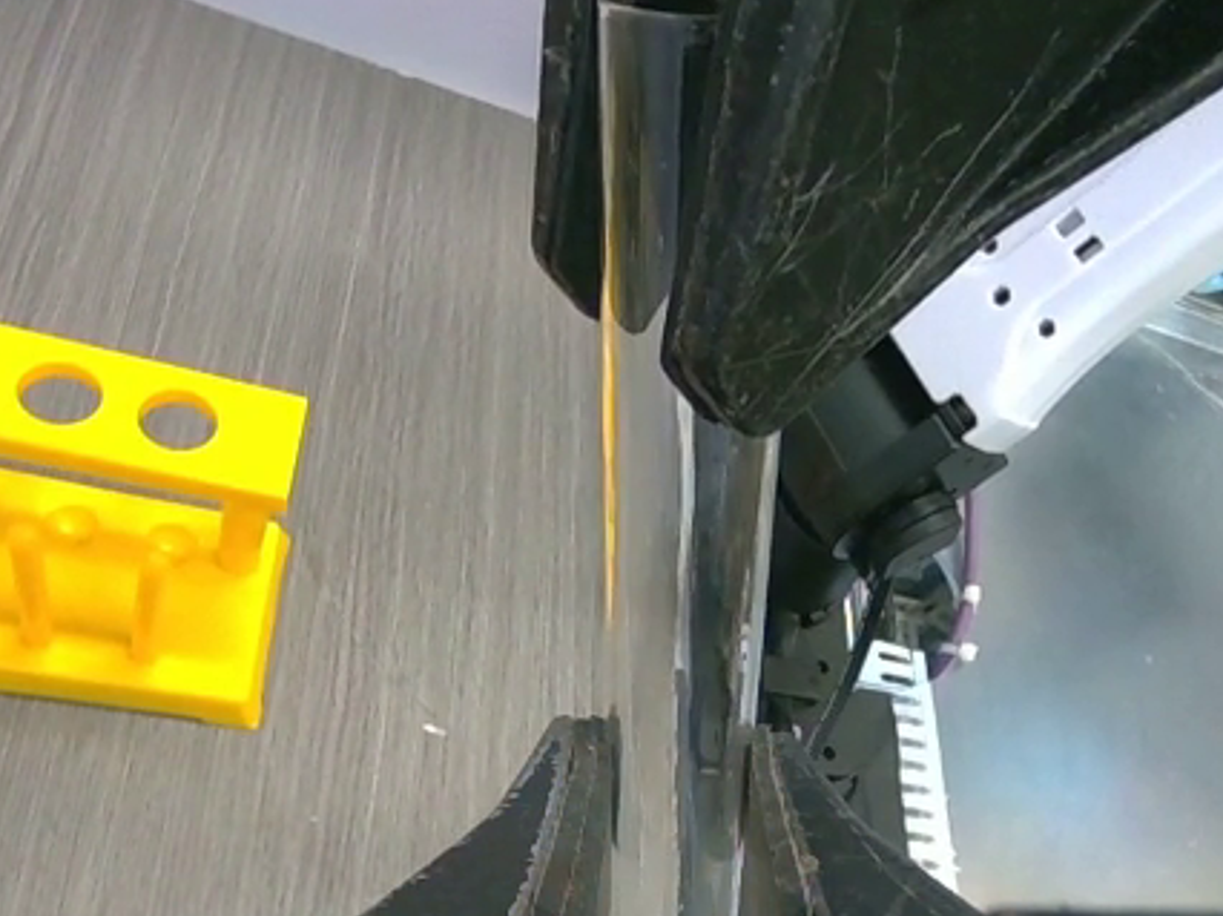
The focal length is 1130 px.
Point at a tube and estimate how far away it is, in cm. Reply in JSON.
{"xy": [690, 489], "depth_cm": 12.3}
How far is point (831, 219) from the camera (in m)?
0.091
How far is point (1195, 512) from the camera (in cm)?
67.4
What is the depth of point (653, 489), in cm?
12.4
